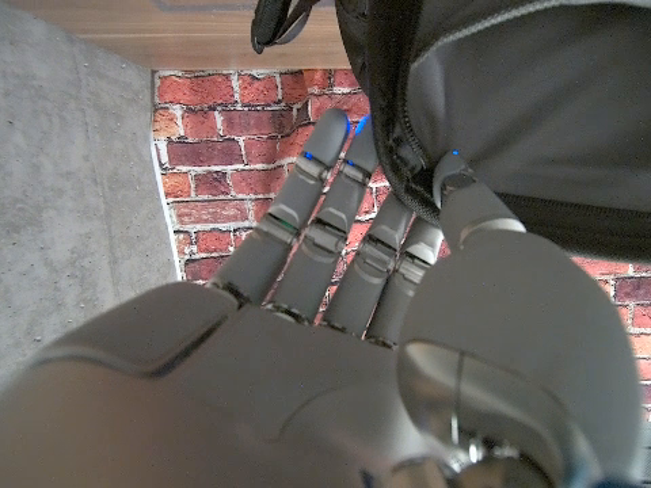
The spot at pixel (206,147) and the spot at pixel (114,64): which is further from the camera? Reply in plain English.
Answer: The spot at pixel (206,147) lies farther out.
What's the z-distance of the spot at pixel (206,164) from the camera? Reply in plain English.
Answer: The camera is 835 millimeters from the spot at pixel (206,164).
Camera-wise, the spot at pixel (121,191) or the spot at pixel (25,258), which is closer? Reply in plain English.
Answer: The spot at pixel (25,258), by the look of it.
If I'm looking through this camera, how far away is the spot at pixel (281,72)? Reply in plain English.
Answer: 761 millimeters from the camera.
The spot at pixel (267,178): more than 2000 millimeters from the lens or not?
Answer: nope
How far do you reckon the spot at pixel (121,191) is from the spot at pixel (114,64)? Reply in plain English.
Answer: I'd say 237 millimeters.
